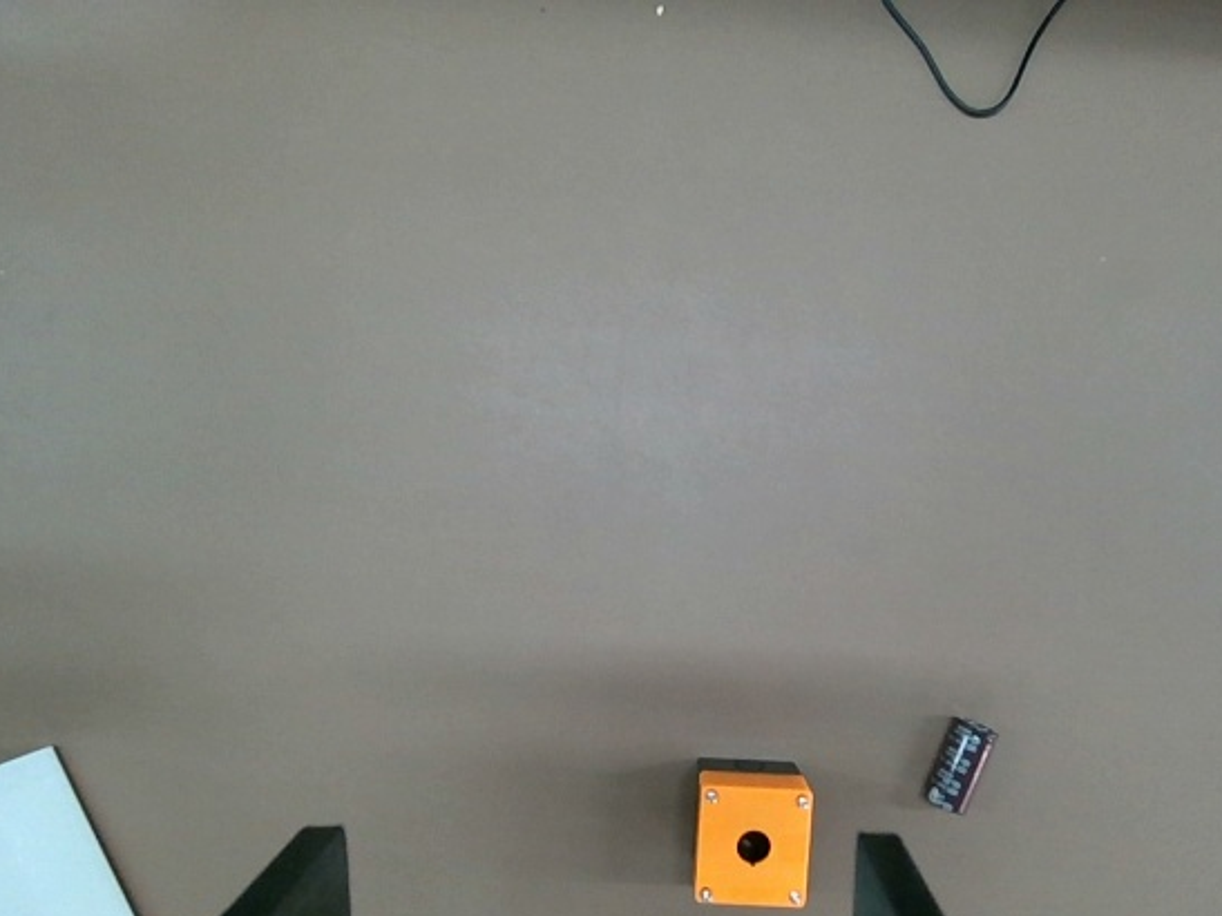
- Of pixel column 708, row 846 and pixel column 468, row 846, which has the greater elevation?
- Pixel column 708, row 846 is higher.
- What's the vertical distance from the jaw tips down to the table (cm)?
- The tips are 44.8cm up.
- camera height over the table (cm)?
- The camera is at 60.8cm.
